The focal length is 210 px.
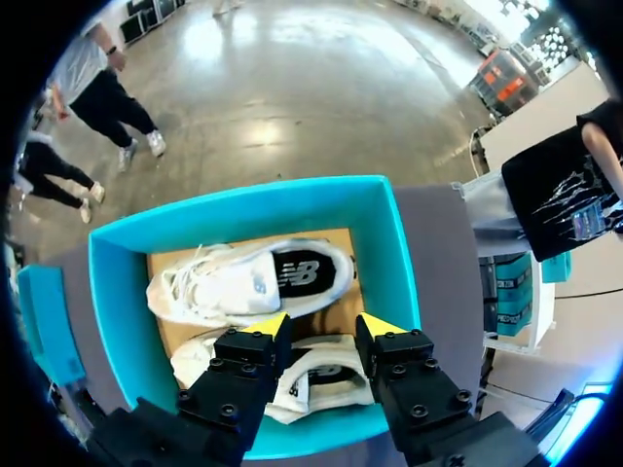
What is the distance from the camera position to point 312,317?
0.296m

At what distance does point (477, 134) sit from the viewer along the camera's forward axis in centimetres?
167.8

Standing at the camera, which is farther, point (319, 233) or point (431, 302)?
point (431, 302)

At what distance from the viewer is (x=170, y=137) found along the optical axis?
1.041 m

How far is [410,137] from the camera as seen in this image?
4.737 ft

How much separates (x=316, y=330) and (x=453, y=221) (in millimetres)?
361

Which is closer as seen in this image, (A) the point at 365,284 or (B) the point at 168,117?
(A) the point at 365,284

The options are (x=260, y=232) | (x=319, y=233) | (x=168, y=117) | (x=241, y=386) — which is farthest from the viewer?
(x=168, y=117)

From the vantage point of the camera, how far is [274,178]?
1.141m

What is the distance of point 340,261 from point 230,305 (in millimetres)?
122

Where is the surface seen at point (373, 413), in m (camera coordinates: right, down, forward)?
(0.063, 0.228, 0.192)

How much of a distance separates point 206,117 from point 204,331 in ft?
4.986

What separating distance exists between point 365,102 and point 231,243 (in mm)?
1697

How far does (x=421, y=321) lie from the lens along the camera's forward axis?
0.338 m

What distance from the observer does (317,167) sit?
121.2cm

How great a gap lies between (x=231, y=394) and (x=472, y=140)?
257.7cm

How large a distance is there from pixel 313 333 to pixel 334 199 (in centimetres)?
20.2

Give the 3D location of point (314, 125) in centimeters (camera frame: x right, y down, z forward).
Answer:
(-7.3, -80.0, 127.7)

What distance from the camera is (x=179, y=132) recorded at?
3.482ft

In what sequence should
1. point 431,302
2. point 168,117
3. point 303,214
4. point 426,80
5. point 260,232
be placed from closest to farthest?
point 303,214, point 260,232, point 431,302, point 168,117, point 426,80

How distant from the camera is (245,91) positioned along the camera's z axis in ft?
4.023

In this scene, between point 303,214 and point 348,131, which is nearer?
point 303,214

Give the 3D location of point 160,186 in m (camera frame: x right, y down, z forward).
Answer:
(-1.067, -0.343, 0.974)
